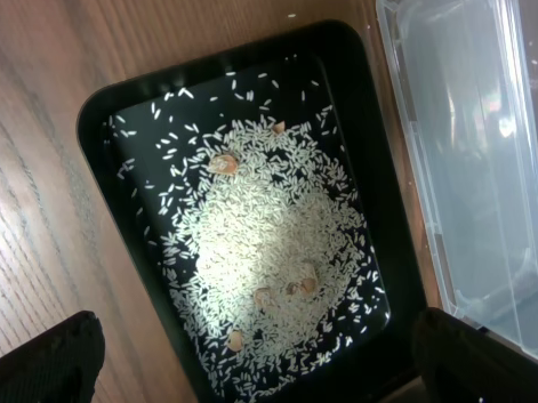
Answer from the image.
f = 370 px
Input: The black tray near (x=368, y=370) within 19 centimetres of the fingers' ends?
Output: Nope
